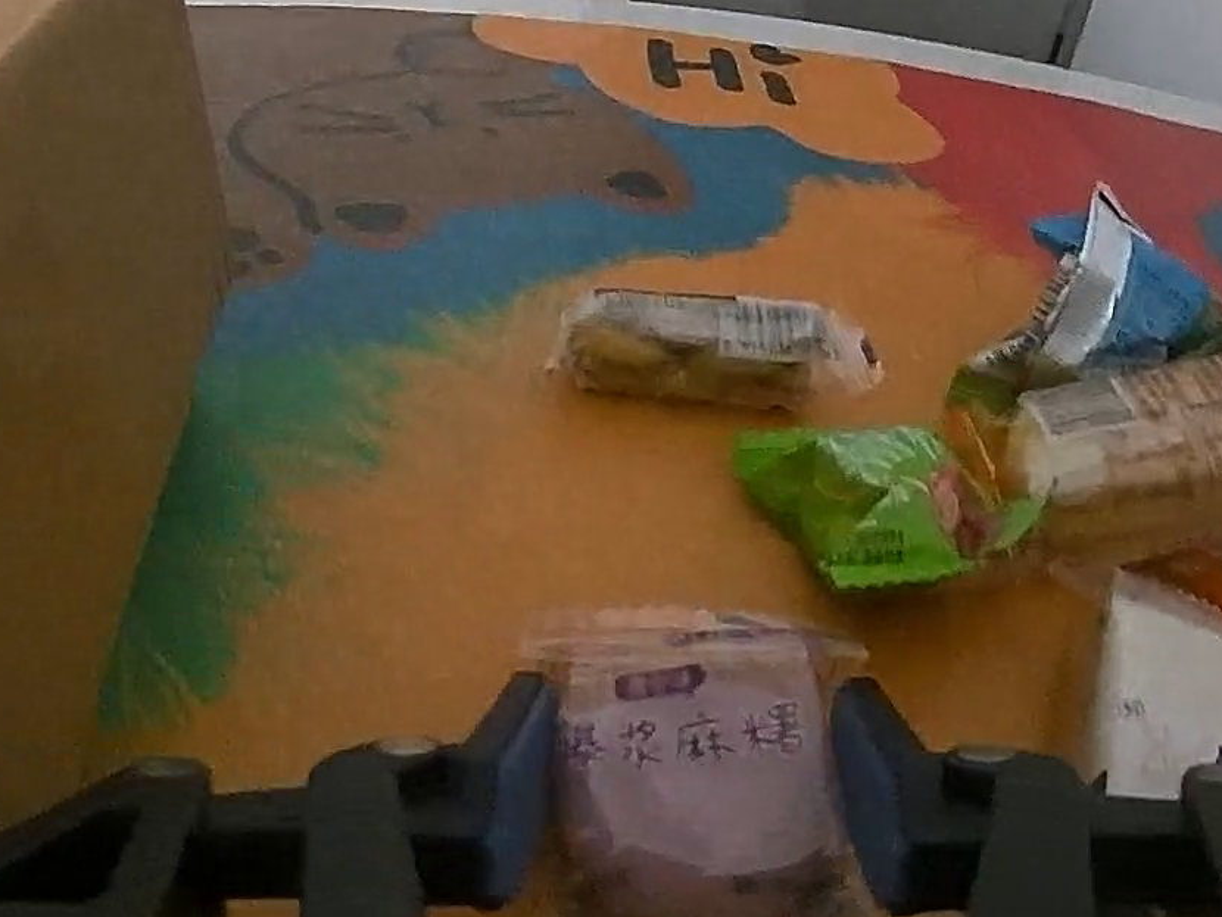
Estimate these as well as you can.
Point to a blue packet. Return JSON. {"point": [1131, 299]}
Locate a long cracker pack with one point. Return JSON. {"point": [1197, 446]}
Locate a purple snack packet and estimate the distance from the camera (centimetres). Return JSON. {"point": [689, 785], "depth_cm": 13.3}
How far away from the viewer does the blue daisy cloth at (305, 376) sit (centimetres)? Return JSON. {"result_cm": null}
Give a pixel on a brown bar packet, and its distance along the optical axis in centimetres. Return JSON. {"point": [711, 346], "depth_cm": 22.1}
